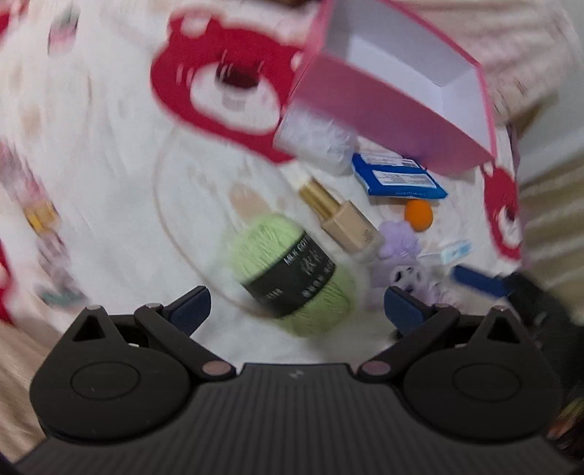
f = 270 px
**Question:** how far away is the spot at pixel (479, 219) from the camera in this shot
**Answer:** It's roughly 43.9 centimeters from the lens.

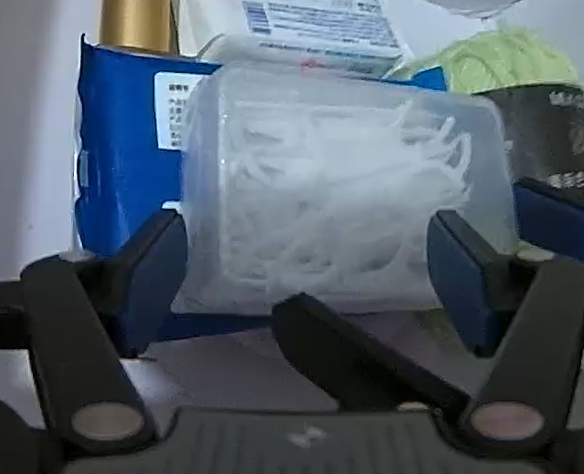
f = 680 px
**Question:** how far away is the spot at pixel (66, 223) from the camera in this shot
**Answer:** It's roughly 22.1 centimeters from the lens.

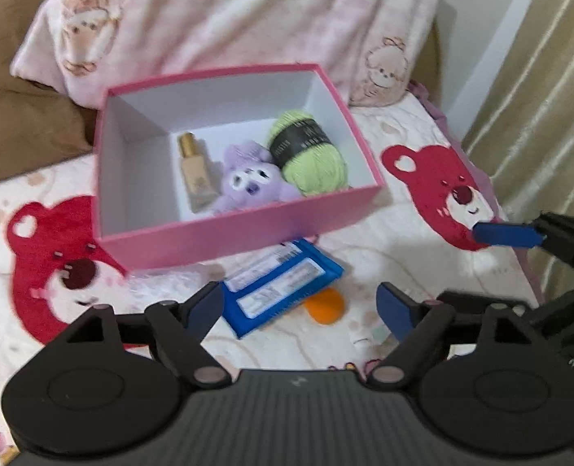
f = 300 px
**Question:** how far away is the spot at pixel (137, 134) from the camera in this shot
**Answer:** It's roughly 40.4 centimeters from the lens.

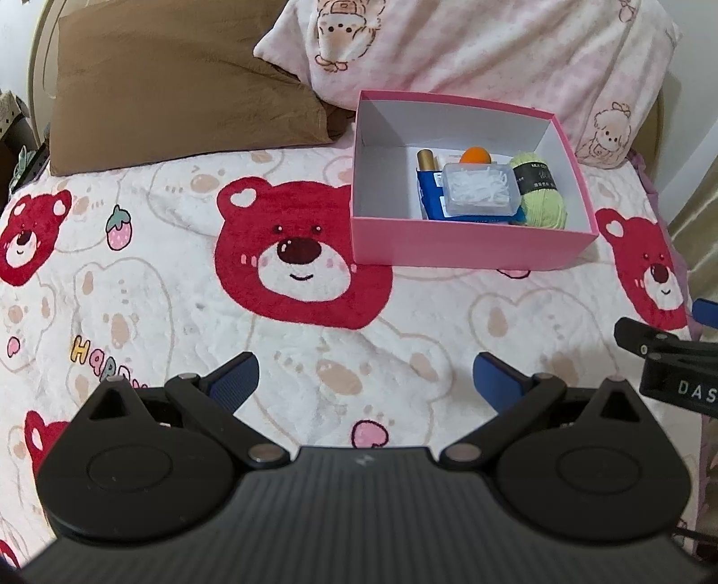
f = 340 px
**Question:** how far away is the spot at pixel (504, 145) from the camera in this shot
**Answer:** It's roughly 48.4 centimeters from the lens.

